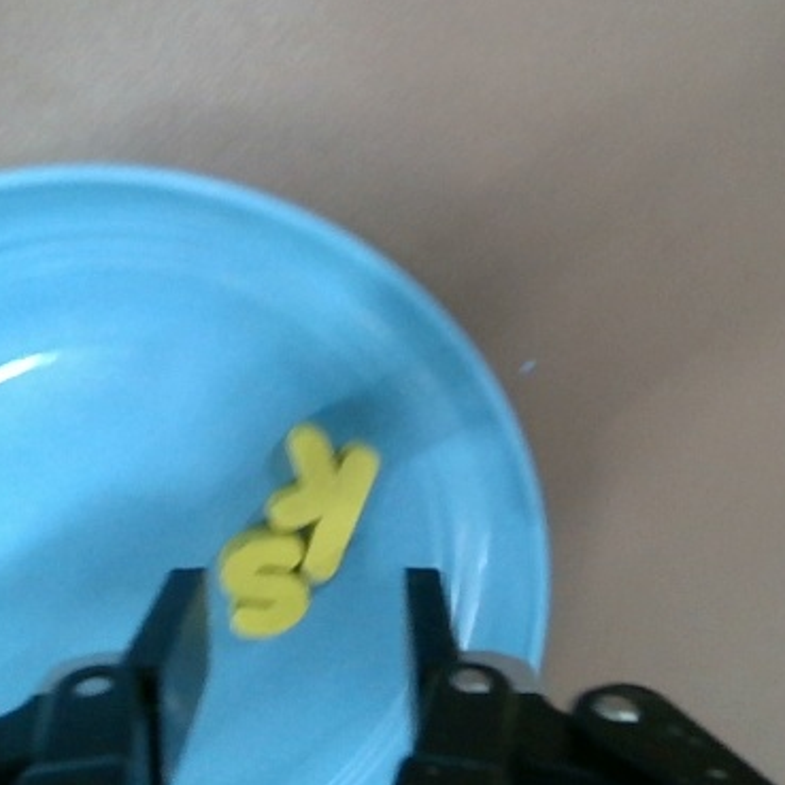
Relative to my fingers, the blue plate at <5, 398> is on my left.
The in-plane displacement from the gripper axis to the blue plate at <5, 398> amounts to 0.07 meters left and 0.04 meters up.
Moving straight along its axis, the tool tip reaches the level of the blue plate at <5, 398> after 0.02 meters.
